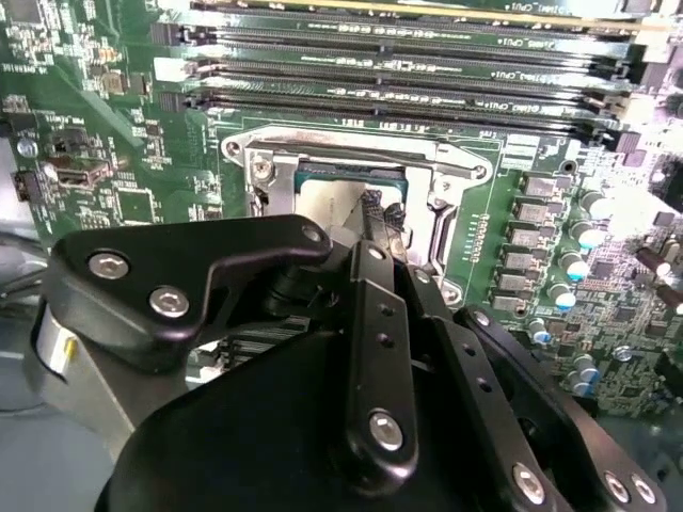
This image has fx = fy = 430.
Report the point-to-point distance between the spot at pixel (75, 351) and the spot at pixel (391, 368).
A: 0.054 meters
B: 0.093 meters
C: 0.161 meters
D: 0.031 meters
A
Report the point-to-point distance between the spot at pixel (81, 19) and the spot at pixel (290, 405).
A: 0.082 meters
B: 0.043 meters
C: 0.022 meters
D: 0.157 meters
D
Report the point-to-point distance between the spot at pixel (665, 219) and the spot at pixel (418, 395).
A: 0.369 meters
B: 0.138 meters
C: 0.226 meters
B
Work out which of the spot at pixel (665, 219) and the spot at pixel (418, 395) is closer to the camera.
A: the spot at pixel (418, 395)
B: the spot at pixel (665, 219)
A
how far away is the spot at pixel (290, 405) from the camera in this shot
A: 0.069 meters
B: 0.101 meters
C: 0.148 meters
D: 0.047 meters
A
Depth check: is the spot at pixel (391, 368) in front of the spot at pixel (81, 19) from the camera's point of view?
A: Yes
B: No
A
